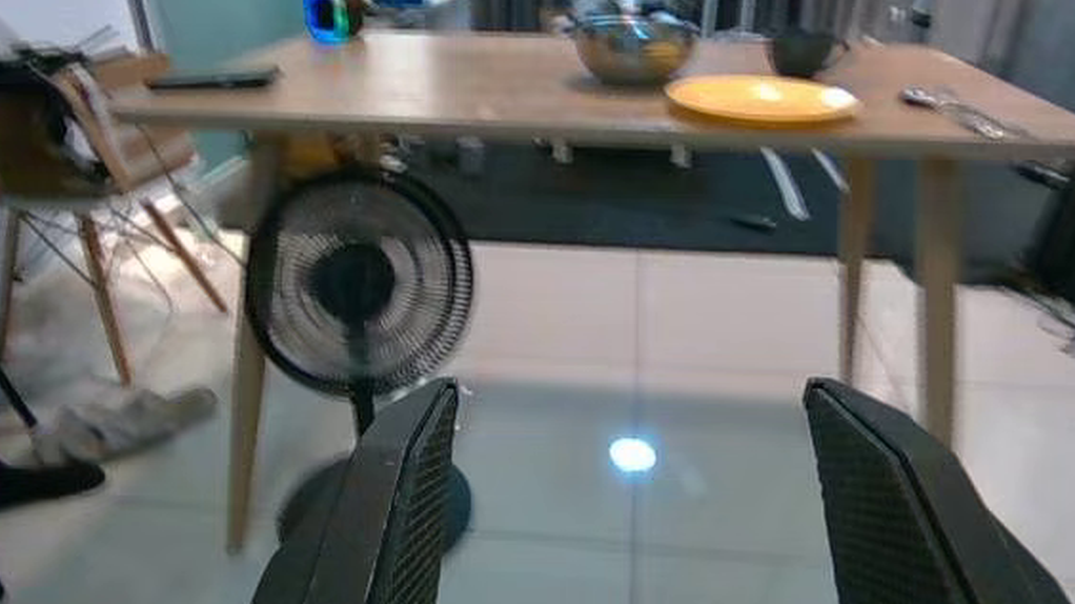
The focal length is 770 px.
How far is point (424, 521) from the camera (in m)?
0.085
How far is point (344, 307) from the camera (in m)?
1.018
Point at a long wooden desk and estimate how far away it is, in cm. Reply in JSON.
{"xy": [509, 96], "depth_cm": 92.6}
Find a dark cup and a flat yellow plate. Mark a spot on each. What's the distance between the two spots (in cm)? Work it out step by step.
Dark cup: at (807, 52), depth ≈ 95.5 cm
Flat yellow plate: at (761, 100), depth ≈ 89.5 cm
Offset across the image ≈ 10.5 cm
Depth offset = 95.5 - 89.5 = 6.0 cm
Straight-line distance = √(offset across the image² + depth offset²) = √(10.5² + 6.0²) = 12.1 cm
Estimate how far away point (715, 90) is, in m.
0.910
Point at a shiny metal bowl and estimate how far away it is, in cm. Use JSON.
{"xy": [631, 46], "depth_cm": 92.3}
